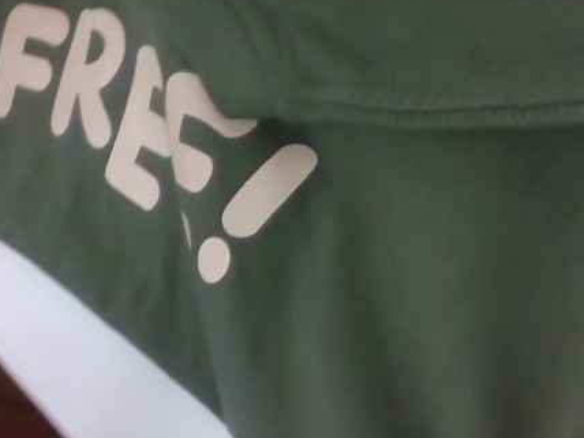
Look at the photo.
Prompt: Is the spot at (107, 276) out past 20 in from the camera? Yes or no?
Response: no

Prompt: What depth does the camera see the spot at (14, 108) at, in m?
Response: 0.333 m

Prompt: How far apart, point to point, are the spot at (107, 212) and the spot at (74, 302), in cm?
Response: 4.1 cm

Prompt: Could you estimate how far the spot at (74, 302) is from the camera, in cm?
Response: 31.5 cm

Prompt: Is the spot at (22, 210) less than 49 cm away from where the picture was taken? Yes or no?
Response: yes

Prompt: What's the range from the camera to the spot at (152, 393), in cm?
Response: 28.9 cm

